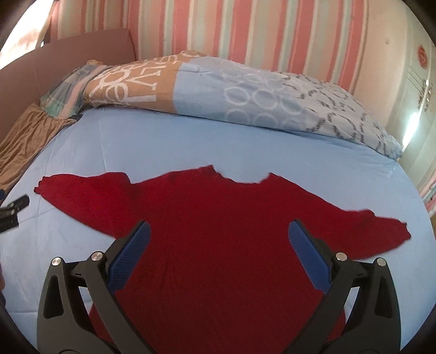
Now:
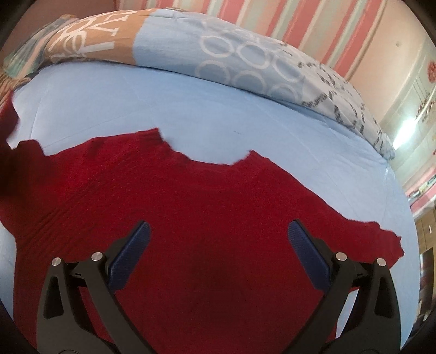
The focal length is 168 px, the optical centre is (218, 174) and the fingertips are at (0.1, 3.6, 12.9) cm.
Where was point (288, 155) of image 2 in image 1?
[297, 172]
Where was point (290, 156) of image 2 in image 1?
[299, 173]
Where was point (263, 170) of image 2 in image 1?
[280, 186]
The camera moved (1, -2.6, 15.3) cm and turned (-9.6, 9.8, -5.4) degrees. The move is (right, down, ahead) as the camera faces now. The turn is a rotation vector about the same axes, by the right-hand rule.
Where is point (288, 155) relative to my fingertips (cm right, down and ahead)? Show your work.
Same point in image 1: (297, 172)
Lens distortion: too large to triangulate
Estimated depth ≈ 29.2 cm
Right of the camera ≈ 13.0 cm
Down from the camera ≈ -3.6 cm
Offset = (right, down, depth) - fingertips = (13.0, -3.6, 29.2) - (0.1, 3.6, 12.9) = (12.9, -7.2, 16.3) cm
Is that point where the fingertips would close? no
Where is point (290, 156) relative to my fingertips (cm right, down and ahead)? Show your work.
Same point in image 1: (299, 173)
Lens distortion: too large to triangulate
Estimated depth ≈ 29.2 cm
Right of the camera ≈ 13.5 cm
Down from the camera ≈ -3.3 cm
Offset = (right, down, depth) - fingertips = (13.5, -3.3, 29.2) - (0.1, 3.6, 12.9) = (13.4, -6.9, 16.3) cm
Is that point where the fingertips would close? no
